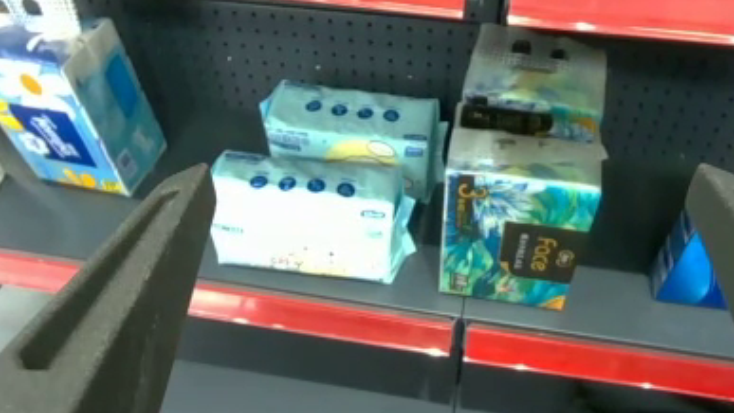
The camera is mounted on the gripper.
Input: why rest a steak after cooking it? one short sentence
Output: Resting helps the meat hold on to its juices when you cut it.
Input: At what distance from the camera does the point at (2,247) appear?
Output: 74.6 centimeters
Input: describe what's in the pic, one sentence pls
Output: Packs of tissues or wipes sit on a dark store shelf with red edging, with gripper fingers visible at both sides.
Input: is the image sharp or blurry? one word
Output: Blurry
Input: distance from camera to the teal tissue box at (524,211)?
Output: 53.5 centimeters
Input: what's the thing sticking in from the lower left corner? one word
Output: Gripper
